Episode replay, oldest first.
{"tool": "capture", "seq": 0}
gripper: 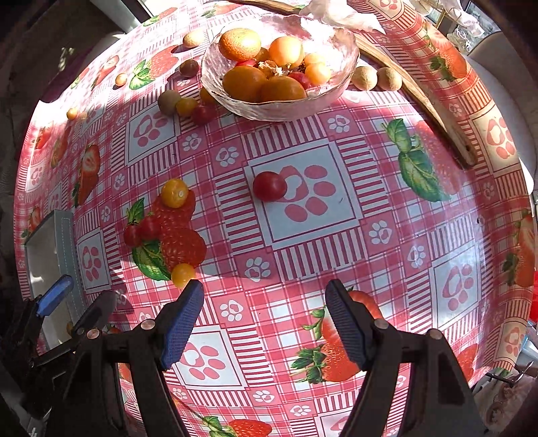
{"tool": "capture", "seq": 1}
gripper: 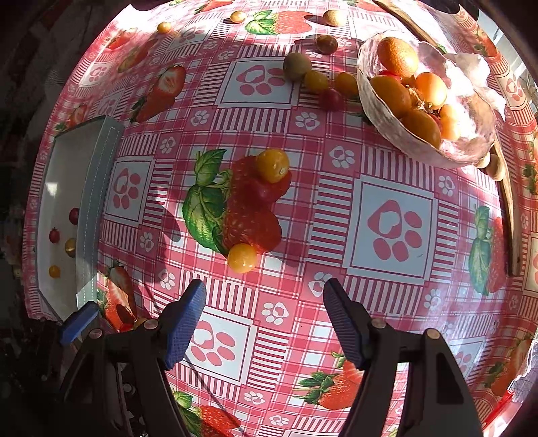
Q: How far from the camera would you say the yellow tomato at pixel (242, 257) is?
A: About 13.9 centimeters.
